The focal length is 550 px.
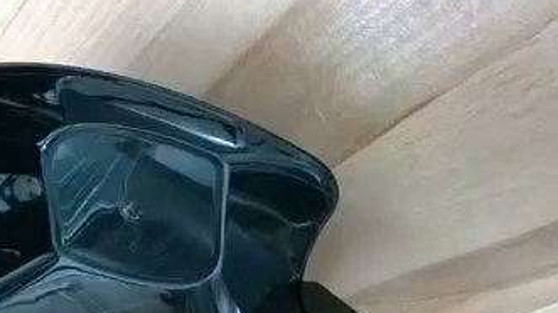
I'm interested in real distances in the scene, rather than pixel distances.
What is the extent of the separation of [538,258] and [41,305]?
0.103 metres

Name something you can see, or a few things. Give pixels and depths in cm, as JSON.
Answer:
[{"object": "square well", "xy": [125, 224], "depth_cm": 10.5}]

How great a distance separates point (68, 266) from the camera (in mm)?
108

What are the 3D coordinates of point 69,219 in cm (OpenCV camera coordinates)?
(-4.2, 1.3, 10.6)

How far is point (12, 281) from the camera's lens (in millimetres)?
109

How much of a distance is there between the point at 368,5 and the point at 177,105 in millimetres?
41

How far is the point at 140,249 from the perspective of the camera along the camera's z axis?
0.350 ft

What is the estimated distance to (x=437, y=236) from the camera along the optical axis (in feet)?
0.385

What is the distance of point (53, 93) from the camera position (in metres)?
0.098

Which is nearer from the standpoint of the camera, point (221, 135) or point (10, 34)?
point (221, 135)

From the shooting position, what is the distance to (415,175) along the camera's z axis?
11.5 cm

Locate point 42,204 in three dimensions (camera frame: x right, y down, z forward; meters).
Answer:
(-0.047, 0.010, 0.105)

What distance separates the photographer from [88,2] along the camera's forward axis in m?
0.128

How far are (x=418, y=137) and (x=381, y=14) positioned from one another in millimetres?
25

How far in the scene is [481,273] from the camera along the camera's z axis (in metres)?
0.117

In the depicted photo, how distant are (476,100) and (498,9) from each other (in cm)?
1.6
